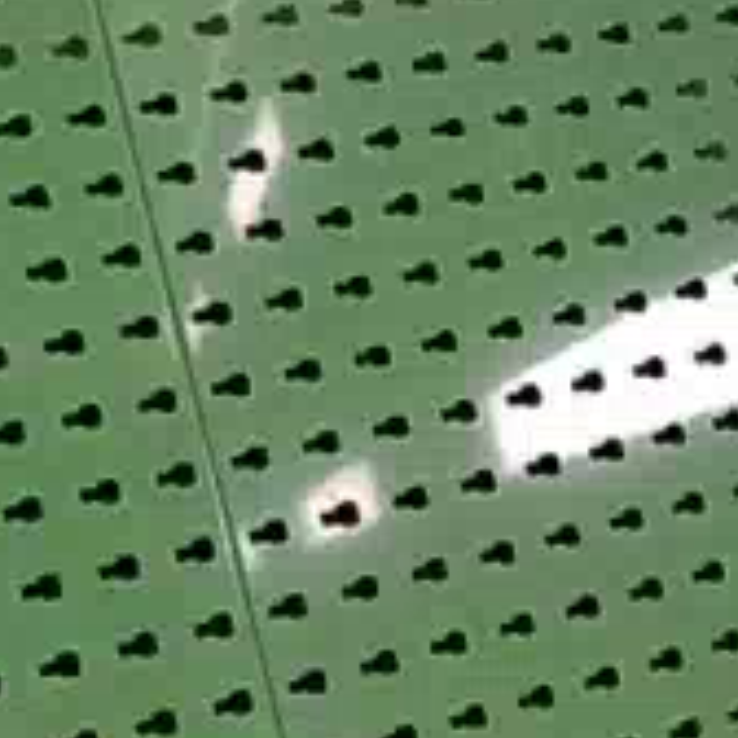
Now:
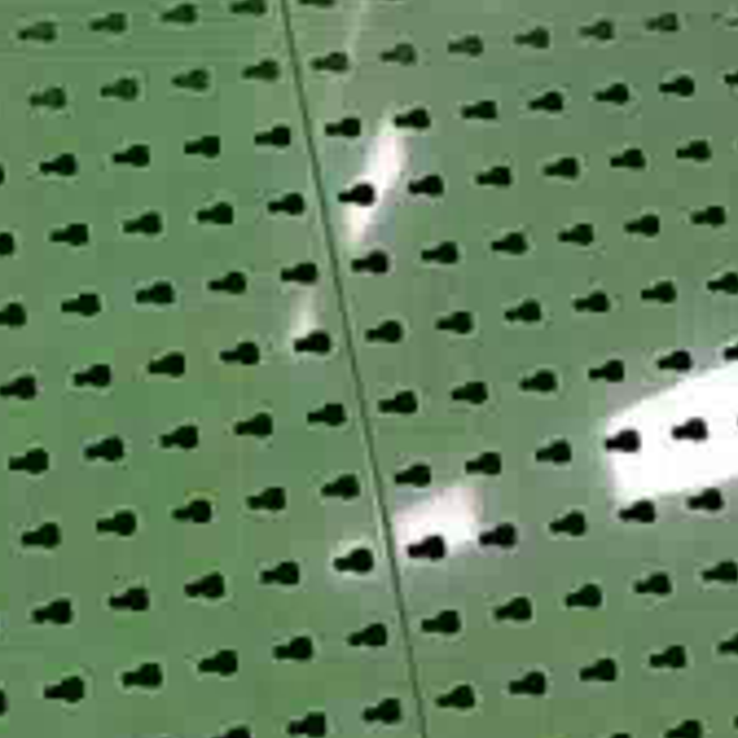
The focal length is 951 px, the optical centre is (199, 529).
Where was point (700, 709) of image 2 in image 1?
[550, 674]
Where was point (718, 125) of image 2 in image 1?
[533, 90]
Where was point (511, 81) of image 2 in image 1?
[325, 52]
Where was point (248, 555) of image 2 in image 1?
[84, 551]
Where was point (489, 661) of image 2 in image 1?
[339, 642]
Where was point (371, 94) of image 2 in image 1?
[184, 69]
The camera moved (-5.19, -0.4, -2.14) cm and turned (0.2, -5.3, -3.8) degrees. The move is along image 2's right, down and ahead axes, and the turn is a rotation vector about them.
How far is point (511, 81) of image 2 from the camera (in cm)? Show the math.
In image 1: (325, 52)
Lens distortion: small
Corrected for the turn = (325, 52) rotated by (-0.2, 5.3, 3.8) degrees = (448, 60)
Parallax in x = 448 - 511 = -63 px
Pixels from centre = 448 - 199 = 249 px
Depth = (focal length * move right - pixels from centre * move ahead) / parallax = (951 * (-5.19) - 249 * (-2.14)) / (-63) = (-4935.69 - (-532.86)) / (-63) = -4402.83 / (-63) = 69.9 cm
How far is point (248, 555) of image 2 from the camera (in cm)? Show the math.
In image 1: (84, 551)
Lens distortion: small
Corrected for the turn = (84, 551) rotated by (-0.2, 5.3, 3.8) degrees = (171, 549)
Parallax in x = 171 - 248 = -77 px
Pixels from centre = 171 - 199 = -28 px
Depth = (focal length * move right - pixels from centre * move ahead) / parallax = (951 * (-5.19) - (-28) * (-2.14)) / (-77) = (-4935.69 - 59.92) / (-77) = -4995.61 / (-77) = 64.9 cm
